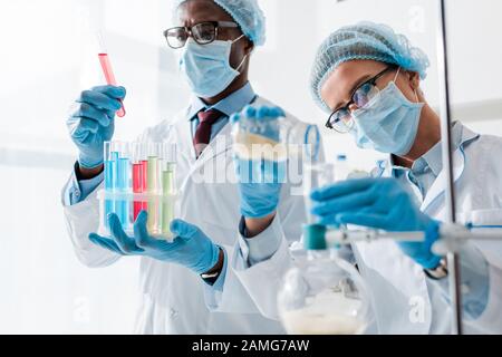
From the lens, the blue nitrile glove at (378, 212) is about 3.3 ft away.
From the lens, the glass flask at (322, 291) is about 3.2 ft away.
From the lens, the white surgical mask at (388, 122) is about 4.4 ft away.
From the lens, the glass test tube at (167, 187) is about 3.9 ft away.
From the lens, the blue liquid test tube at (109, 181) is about 3.9 ft away.
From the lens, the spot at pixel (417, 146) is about 4.4 ft away.
